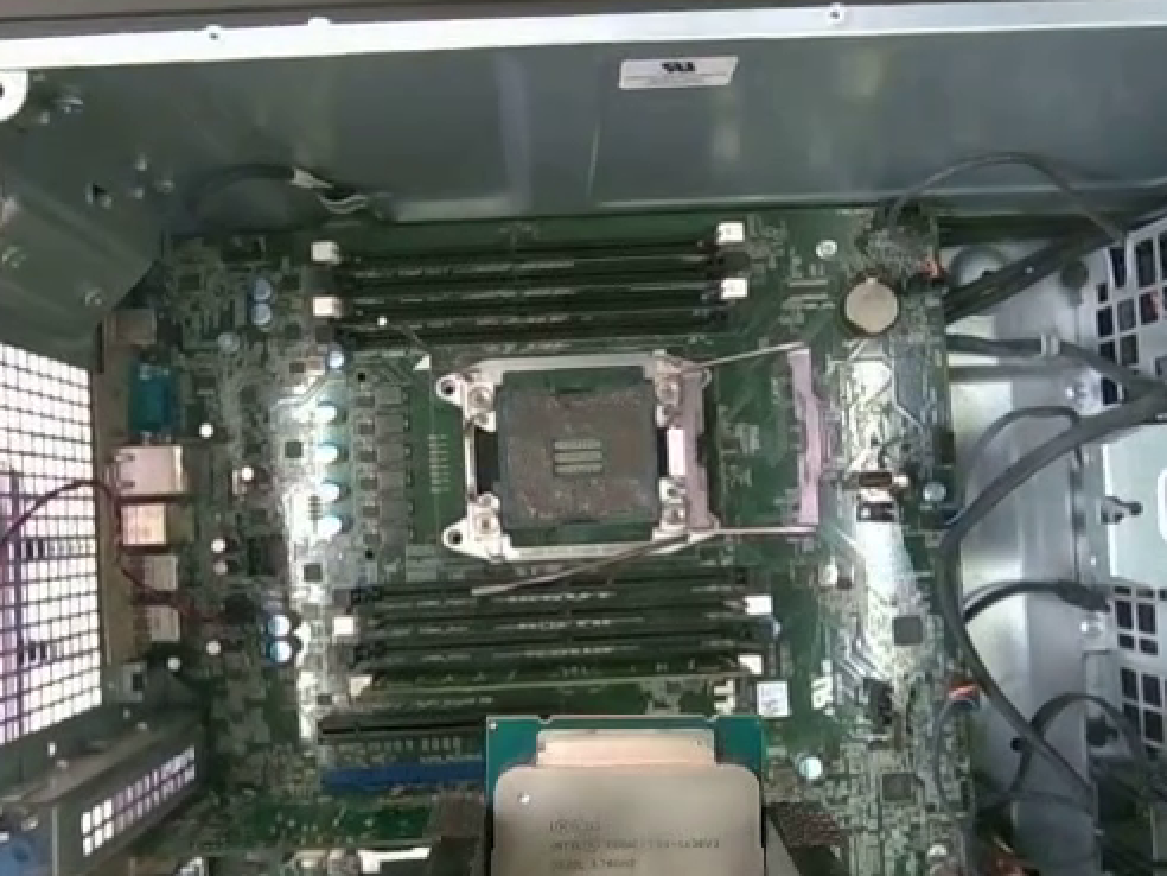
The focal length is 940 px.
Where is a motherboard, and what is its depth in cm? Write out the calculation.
Pixel: (613, 466)
Opposite edges: (140, 583), (929, 560)
Apparent span = √((929 - 140)² + (583 - 560)²) = 789 px
True span ≈ 29.2 cm
Distance = focal length · true span / apparent span = 940 · 29.2 / 789 = 34.8 cm
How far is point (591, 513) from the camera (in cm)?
35.2
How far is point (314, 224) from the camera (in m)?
0.352
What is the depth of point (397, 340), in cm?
35.5
